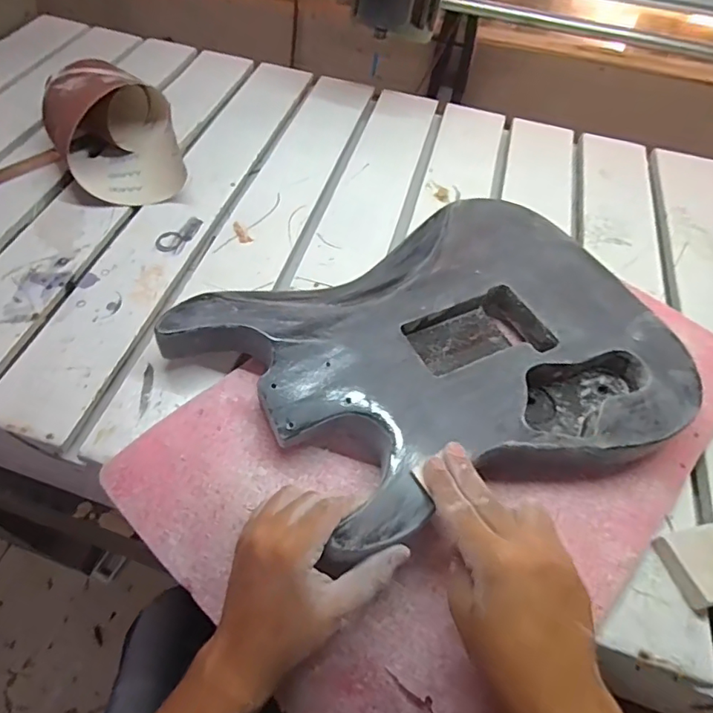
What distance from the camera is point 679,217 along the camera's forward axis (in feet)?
2.291

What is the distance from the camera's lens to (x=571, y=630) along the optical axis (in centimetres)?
32.0

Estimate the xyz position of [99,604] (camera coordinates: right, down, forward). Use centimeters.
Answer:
(-52.7, 50.3, 103.8)

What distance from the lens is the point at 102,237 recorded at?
0.553 meters

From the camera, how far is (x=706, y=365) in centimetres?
54.9

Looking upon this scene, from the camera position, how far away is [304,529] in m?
0.347

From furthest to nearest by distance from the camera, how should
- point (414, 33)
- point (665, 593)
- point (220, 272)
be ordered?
1. point (414, 33)
2. point (220, 272)
3. point (665, 593)

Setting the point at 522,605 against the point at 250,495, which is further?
the point at 250,495

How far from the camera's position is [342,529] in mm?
365

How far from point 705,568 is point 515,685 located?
206mm

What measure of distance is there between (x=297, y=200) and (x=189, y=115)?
0.741 ft

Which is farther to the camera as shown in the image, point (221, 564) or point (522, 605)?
point (221, 564)

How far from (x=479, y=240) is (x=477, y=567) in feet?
1.090

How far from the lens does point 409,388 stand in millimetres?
431

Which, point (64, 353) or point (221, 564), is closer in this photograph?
point (221, 564)

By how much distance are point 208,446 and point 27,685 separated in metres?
0.917

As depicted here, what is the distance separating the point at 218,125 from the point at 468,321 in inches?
18.32

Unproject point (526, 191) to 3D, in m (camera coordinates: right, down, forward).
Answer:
(0.221, -0.220, 0.697)

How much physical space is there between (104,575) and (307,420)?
0.910 metres

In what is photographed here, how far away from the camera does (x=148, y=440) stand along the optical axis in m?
0.417

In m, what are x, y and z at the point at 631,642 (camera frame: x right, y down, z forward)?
(0.193, 0.202, 0.405)

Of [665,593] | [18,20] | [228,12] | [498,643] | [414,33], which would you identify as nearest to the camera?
[498,643]

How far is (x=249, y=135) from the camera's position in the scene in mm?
695
